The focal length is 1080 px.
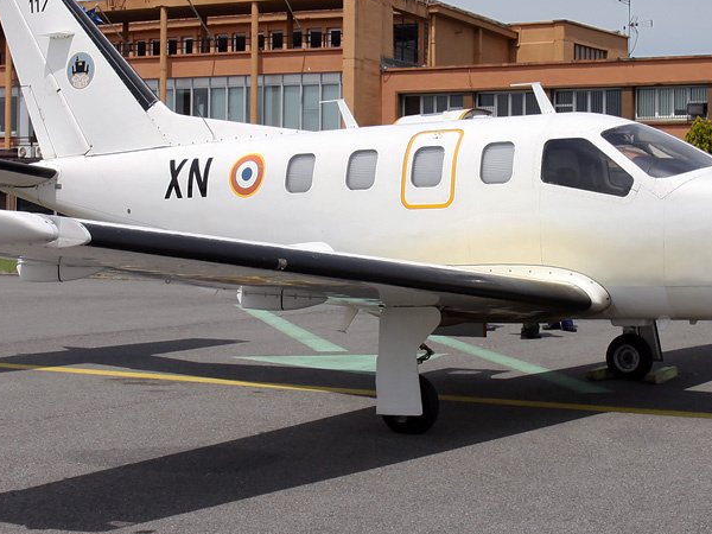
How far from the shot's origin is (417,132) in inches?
396

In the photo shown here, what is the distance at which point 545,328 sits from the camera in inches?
593

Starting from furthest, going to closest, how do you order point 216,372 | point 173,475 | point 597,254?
point 216,372
point 597,254
point 173,475

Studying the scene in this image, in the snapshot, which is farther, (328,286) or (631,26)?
(631,26)

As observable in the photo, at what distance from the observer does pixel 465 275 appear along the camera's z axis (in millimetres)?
7913

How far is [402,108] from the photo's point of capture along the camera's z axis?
5245 centimetres

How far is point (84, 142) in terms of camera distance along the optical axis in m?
13.1

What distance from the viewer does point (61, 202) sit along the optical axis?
12585 mm

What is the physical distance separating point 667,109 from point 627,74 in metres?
2.40

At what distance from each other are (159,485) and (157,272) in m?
1.50

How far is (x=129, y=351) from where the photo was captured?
1339cm

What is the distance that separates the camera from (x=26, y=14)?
13.6 m

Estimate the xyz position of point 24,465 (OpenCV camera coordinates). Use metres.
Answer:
(-2.20, 1.33, 7.61)

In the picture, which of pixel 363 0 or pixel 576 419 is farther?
pixel 363 0

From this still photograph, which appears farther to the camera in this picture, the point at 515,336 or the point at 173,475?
the point at 515,336

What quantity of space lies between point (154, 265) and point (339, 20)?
49.5 m

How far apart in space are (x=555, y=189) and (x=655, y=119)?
4011cm

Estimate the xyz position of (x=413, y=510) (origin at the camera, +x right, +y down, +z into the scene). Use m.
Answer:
(0.34, 1.39, 6.24)

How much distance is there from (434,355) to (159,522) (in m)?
7.03

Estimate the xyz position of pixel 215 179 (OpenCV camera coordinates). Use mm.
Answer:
(-1427, -900, 11297)

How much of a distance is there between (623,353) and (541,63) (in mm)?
38679

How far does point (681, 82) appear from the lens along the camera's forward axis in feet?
152

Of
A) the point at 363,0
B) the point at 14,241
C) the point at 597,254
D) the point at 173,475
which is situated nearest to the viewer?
the point at 14,241
